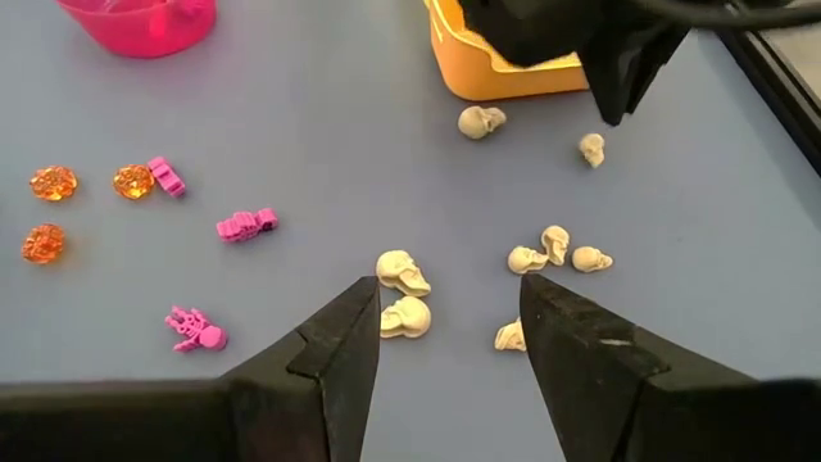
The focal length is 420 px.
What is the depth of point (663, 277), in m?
0.260
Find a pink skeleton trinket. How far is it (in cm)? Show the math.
Location: (193, 325)
Opposite edges: (194, 308), (197, 346)
Apparent size = sqrt((197 - 194)**2 + (346 - 308)**2) = 38 px
Real size ~ 2.1 cm
Depth = focal length * real size / apparent size = 420 * 2.1 / 38 = 23.2 cm
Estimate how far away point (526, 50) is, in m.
0.175
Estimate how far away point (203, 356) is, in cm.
22.4
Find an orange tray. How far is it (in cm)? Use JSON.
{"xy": [482, 77], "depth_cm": 29.4}
